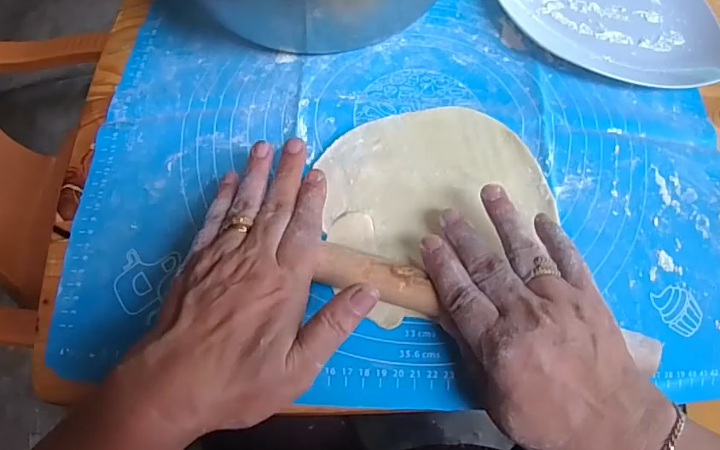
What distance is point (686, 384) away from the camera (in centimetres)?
28.1

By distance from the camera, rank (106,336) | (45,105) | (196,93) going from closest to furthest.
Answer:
(106,336)
(196,93)
(45,105)

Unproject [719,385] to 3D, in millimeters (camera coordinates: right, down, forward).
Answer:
(243, 101, 280)

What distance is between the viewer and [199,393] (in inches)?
9.17

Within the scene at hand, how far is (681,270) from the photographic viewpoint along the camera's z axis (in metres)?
0.314

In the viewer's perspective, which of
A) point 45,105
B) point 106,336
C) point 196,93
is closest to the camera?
point 106,336

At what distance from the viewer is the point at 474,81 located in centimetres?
38.5

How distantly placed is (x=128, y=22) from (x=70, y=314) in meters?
0.280

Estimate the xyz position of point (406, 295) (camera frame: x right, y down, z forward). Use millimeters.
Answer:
(26, 39, 293)

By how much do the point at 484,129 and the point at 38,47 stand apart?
833 millimetres

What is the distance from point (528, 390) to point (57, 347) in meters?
0.294

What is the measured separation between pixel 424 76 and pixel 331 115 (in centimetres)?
7.8

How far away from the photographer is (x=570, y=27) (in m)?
0.403

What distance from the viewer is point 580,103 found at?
37.4cm

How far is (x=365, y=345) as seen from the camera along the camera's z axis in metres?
0.303

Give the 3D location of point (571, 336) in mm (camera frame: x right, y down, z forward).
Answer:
(103, 52, 237)

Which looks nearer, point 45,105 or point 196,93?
point 196,93

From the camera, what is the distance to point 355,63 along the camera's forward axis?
0.394 metres

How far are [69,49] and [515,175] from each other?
808 mm

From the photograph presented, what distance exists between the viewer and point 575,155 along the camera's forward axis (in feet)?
1.161

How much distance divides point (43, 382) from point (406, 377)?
0.783ft
